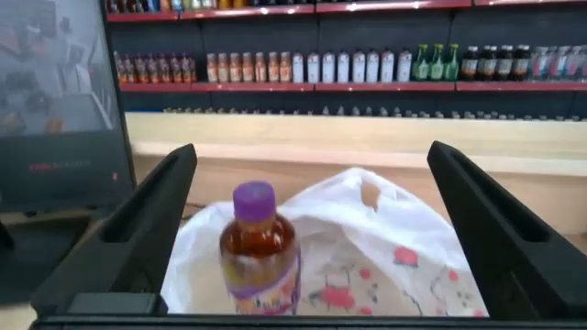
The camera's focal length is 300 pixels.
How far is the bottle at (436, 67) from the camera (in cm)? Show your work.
Actual span ≈ 19.6 cm
Edge pixels: (435, 81), (439, 44)
Span in pixels = √((439 - 435)² + (81 - 44)²) = 37 px
Depth = focal length × actual span / span in pixels = 300 × 19.6 / 37 = 158.9 cm
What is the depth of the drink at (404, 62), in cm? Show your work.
Actual span ≈ 17.1 cm
Edge pixels: (403, 82), (405, 50)
Span in pixels = √((405 - 403)² + (82 - 50)²) = 32 px
Depth = focal length × actual span / span in pixels = 300 × 17.1 / 32 = 160.3 cm
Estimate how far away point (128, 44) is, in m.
1.879
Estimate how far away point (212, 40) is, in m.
1.852
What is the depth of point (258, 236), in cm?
20.7
